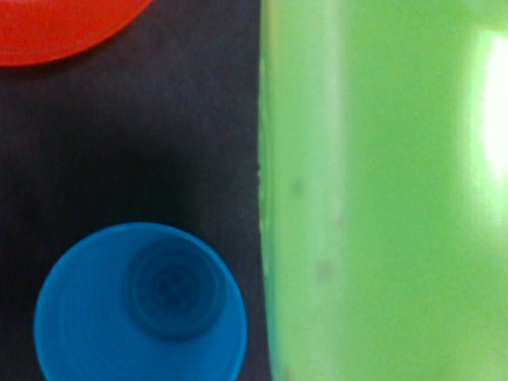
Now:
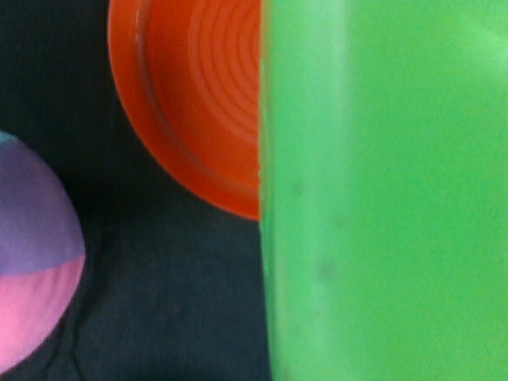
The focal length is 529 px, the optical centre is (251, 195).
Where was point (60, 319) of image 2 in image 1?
out of view
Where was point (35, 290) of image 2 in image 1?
out of view
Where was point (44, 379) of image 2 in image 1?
out of view
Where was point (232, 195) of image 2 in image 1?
[26, 54]
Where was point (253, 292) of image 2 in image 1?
[95, 143]
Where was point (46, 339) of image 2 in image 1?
out of view
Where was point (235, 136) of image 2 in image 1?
[11, 3]
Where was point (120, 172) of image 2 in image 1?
out of view
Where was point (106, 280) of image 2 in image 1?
out of view
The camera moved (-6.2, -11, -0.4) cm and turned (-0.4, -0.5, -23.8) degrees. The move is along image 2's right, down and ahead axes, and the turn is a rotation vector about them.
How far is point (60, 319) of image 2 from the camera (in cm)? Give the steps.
Same point in image 1: out of view, so can't triangulate
Estimated depth ≈ 28.3 cm
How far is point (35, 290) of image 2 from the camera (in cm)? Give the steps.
Same point in image 1: out of view, so can't triangulate
Estimated depth ≈ 21.6 cm
